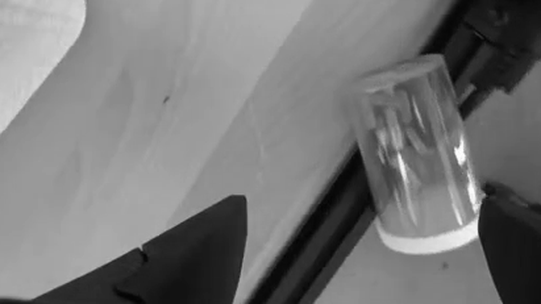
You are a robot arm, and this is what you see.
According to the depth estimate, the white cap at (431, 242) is 16.9 cm from the camera.
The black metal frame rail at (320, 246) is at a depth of 19.8 cm.
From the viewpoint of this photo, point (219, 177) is 19.1 cm away.
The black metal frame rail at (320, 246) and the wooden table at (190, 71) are 9.8 cm apart.
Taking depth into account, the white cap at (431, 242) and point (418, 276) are 4.5 cm apart.
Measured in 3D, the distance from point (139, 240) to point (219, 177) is 4.5 cm.
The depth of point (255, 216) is 19.7 cm.
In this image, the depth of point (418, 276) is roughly 20.6 cm.
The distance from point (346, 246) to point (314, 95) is 7.2 cm.
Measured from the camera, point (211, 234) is 8.4 cm away.
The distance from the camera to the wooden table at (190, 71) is 17.9 cm.
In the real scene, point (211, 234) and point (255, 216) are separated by 11.4 cm, point to point.
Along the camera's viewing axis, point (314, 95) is 18.5 cm out.
